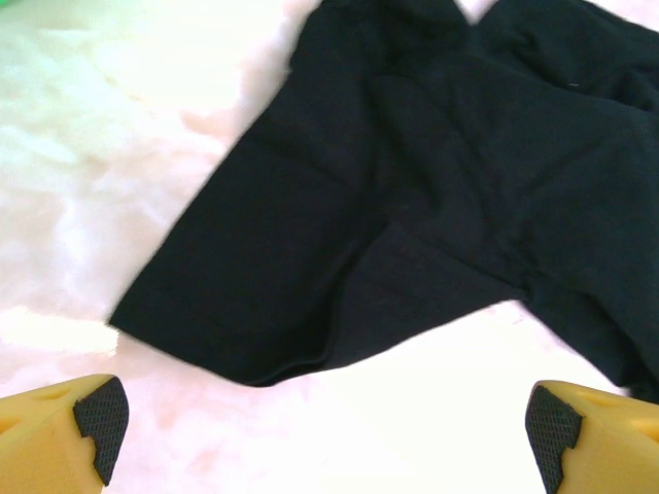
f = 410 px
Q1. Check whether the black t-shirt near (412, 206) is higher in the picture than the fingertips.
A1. yes

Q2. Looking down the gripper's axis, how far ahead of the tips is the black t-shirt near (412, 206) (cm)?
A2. about 13.8 cm

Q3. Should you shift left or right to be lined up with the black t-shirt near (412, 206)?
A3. right

